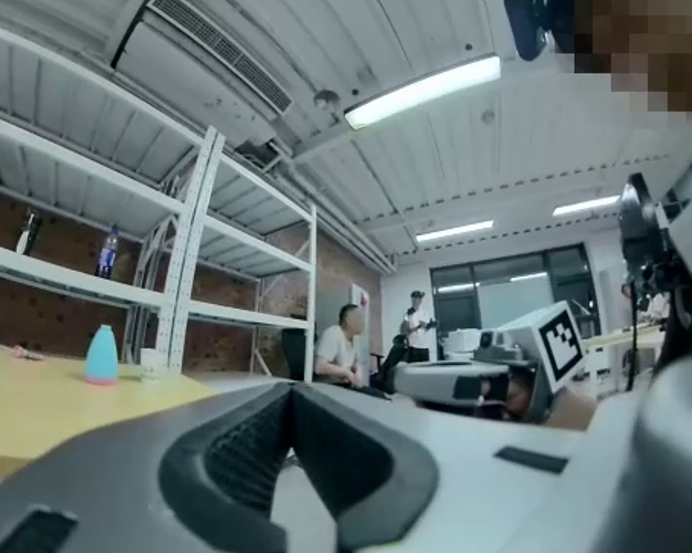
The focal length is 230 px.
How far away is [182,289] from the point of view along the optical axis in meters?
0.803

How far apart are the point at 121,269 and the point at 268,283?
120.0cm

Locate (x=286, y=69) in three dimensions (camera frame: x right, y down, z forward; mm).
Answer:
(-396, -1679, 1432)

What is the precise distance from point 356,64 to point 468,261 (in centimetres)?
457.8

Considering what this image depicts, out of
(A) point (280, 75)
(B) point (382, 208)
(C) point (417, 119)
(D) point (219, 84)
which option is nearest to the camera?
(D) point (219, 84)

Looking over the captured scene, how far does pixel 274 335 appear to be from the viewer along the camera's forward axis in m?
2.150

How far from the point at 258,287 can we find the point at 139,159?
139.0 centimetres

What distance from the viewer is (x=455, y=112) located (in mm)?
1943

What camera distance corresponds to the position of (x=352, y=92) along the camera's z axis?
1.716 metres

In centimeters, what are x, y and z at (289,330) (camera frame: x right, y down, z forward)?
(-48.0, 47.7, 193.1)

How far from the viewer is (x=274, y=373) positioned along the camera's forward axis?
2064mm

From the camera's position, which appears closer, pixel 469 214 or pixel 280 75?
pixel 280 75

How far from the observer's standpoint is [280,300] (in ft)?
7.677

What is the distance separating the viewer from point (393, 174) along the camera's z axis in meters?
2.856

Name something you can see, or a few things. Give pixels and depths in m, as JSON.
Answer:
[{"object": "container", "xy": [100, 355], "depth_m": 0.333}, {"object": "cup", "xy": [153, 364], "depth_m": 0.475}]

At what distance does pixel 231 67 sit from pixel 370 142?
158.0 centimetres

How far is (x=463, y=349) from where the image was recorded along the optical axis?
257.7cm

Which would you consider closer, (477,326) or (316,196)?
(316,196)
